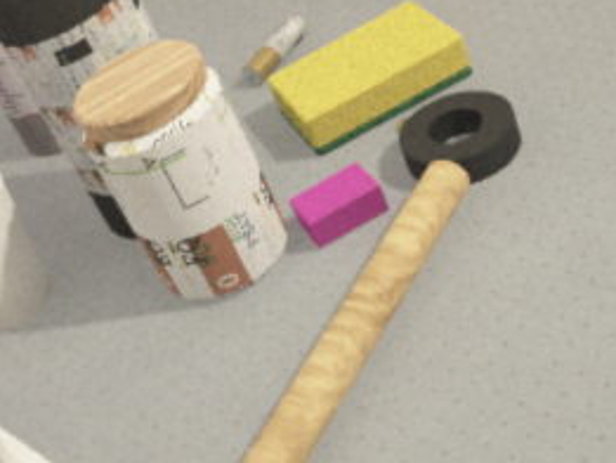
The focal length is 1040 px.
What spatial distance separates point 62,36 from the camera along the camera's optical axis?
1.897 ft

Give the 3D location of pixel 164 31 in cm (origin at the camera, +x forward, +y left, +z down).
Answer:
(90.0, 12.5, -17.5)

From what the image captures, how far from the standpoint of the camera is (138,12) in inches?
24.07

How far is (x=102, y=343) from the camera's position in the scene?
60.9 centimetres

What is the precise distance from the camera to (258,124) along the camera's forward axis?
2.405 feet

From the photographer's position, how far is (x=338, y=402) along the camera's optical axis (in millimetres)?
502

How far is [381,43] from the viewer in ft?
2.28

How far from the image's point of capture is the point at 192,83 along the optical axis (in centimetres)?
53.4

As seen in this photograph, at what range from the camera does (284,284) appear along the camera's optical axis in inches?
23.45

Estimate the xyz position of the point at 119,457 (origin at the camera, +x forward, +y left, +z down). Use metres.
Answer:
(0.536, 0.098, 0.118)

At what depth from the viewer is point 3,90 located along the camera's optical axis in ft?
2.52

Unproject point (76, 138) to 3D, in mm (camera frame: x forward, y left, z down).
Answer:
(626, 141, -57)
